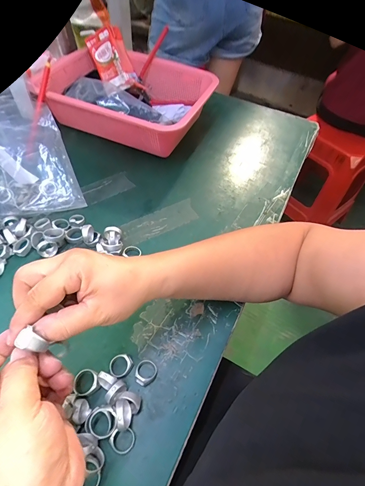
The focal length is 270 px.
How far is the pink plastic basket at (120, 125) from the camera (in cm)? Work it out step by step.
Endpoints: (51, 68), (199, 117)
Physical span ≈ 29.9 cm
Span in the image = √((199 - 51)² + (117 - 68)²) = 156 px
Distance = focal length × physical span / span in the image = 270 × 29.9 / 156 = 51.8 cm
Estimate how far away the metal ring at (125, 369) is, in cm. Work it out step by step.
Endpoints: (120, 354), (120, 378)
Physical span ≈ 2.6 cm
Span in the image = 378 - 354 = 24 px
Distance = focal length × physical span / span in the image = 270 × 2.6 / 24 = 29.2 cm
